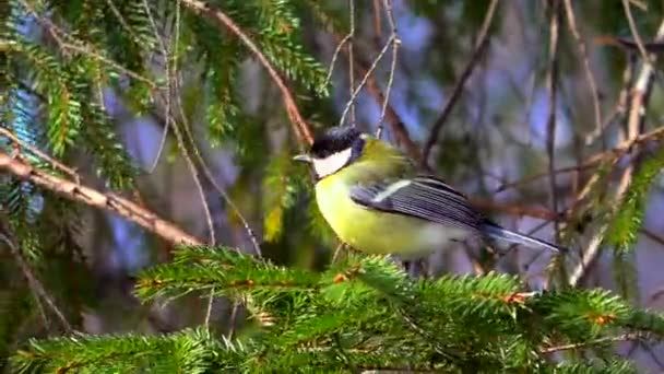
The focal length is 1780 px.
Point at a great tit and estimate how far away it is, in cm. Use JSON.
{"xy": [392, 199], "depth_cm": 86.8}
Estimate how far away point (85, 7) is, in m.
0.805
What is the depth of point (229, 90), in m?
0.827
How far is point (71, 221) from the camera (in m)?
0.872
